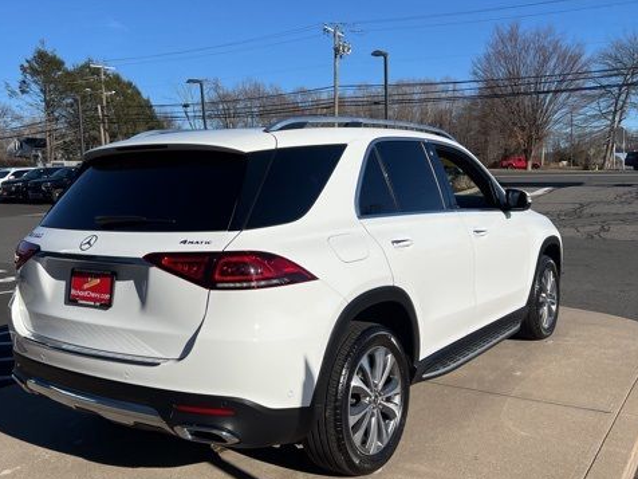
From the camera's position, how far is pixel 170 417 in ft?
9.79

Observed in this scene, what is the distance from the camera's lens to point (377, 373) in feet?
11.7

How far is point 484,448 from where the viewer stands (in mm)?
3768

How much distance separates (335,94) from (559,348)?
1529 inches

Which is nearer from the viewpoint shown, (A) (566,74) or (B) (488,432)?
(B) (488,432)

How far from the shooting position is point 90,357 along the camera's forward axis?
3.21 meters

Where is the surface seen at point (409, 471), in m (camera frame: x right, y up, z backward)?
(0.47, -1.21, -3.55)

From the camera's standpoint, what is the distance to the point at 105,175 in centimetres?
367

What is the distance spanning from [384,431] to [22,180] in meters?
37.3

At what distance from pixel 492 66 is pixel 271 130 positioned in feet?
199

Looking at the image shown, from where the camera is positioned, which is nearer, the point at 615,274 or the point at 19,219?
the point at 615,274

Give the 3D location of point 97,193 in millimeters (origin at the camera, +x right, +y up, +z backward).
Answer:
(-1171, 241, -3591)

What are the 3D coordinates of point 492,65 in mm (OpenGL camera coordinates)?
(15151, 15218, -60164)

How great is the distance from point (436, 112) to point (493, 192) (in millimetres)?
67057

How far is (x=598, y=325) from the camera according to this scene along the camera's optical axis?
655 cm

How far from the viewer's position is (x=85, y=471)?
11.8 ft

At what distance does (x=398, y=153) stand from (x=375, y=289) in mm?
1092

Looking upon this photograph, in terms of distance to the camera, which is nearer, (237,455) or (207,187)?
(207,187)

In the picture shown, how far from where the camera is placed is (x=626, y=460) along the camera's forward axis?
355 cm

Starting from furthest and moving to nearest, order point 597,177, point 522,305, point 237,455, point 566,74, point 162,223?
point 566,74, point 597,177, point 522,305, point 237,455, point 162,223

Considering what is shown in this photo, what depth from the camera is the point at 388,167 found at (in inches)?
157

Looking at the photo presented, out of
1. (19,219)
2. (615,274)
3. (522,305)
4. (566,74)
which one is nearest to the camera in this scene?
(522,305)

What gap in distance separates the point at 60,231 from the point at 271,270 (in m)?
1.29
